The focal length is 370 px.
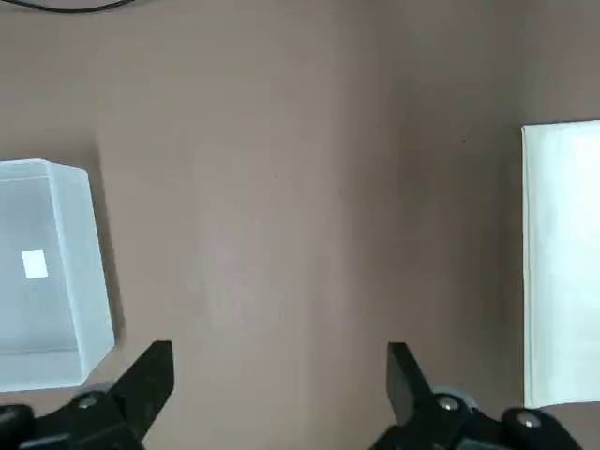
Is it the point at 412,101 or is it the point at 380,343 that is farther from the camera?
the point at 380,343

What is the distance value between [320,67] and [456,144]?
0.793 feet

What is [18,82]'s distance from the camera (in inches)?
22.07

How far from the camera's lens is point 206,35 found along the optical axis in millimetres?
549

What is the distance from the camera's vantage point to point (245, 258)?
0.589 metres

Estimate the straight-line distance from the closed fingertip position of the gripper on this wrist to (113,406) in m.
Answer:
0.073

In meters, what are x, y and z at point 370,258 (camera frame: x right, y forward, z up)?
(0.111, 0.586, -0.045)

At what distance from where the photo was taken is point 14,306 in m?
0.598

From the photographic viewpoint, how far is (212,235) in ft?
1.919

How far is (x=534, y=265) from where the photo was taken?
582 millimetres

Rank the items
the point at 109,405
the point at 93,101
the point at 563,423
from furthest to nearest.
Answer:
the point at 563,423, the point at 93,101, the point at 109,405

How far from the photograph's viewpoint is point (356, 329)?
60.0 centimetres

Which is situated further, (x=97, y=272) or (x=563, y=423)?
(x=563, y=423)

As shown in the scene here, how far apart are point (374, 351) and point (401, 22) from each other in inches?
20.44

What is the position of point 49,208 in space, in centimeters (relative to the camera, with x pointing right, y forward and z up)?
(-40.6, 57.9, 3.5)

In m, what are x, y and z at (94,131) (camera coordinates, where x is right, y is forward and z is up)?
(-0.326, 0.568, 0.155)

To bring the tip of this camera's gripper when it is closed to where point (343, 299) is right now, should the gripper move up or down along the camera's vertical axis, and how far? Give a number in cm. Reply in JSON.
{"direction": "down", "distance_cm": 6.3}

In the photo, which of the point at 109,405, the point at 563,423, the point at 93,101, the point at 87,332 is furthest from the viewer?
the point at 563,423

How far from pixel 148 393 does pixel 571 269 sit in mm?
672

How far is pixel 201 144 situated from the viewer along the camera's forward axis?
568 mm

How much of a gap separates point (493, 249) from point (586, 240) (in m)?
0.147

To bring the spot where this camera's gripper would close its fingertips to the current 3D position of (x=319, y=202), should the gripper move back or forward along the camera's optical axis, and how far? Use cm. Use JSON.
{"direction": "forward", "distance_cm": 42.0}

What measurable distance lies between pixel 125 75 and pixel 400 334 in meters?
0.601

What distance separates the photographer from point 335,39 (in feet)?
1.795

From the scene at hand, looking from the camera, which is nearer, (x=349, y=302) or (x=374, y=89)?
(x=374, y=89)

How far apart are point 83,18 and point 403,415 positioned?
68.2 centimetres

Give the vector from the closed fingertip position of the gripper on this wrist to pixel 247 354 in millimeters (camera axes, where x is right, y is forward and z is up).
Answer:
(-82, 452, -158)
